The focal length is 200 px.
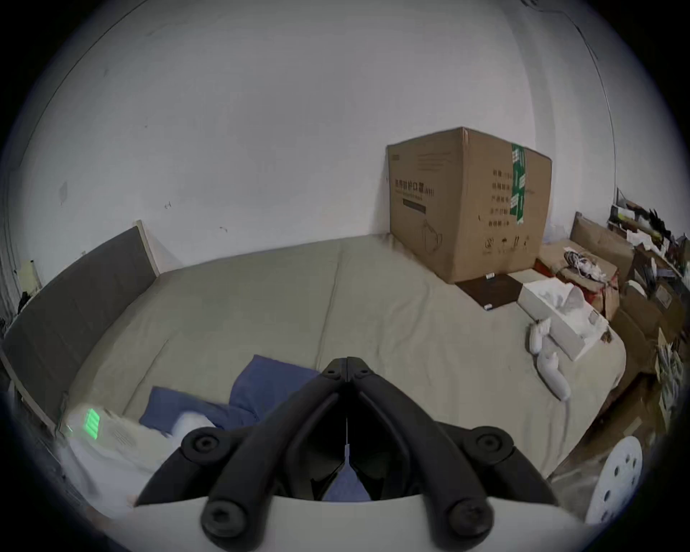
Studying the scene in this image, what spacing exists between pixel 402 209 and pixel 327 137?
0.52m

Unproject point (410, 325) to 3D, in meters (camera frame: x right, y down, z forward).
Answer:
(0.161, 0.120, 0.476)

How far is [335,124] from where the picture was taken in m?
0.83

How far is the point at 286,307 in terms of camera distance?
58.0 centimetres

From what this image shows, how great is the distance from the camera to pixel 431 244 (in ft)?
2.33

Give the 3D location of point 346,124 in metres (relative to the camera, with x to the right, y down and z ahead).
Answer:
(0.008, -0.759, 0.838)

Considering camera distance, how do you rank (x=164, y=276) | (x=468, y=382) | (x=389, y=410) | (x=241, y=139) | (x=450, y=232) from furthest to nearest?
(x=164, y=276) > (x=241, y=139) > (x=450, y=232) > (x=468, y=382) > (x=389, y=410)

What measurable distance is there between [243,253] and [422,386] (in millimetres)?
1075

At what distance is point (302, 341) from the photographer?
1.493ft

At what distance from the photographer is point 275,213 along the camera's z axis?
99.1 cm

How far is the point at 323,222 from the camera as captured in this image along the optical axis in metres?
1.06

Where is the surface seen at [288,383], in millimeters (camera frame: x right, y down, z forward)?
(-109, 209, 352)

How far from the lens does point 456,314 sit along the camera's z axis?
0.49 meters

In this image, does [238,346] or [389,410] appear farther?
[238,346]

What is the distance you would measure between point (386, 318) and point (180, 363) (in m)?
0.56

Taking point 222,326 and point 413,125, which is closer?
point 222,326

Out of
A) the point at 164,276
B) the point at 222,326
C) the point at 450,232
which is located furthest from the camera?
the point at 164,276

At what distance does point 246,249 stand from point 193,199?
0.43m

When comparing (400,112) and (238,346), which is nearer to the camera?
(238,346)

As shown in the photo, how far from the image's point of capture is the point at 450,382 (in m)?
0.32

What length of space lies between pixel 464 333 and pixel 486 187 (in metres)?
0.43

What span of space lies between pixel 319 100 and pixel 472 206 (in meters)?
0.86

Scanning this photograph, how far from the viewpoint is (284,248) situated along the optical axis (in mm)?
1047
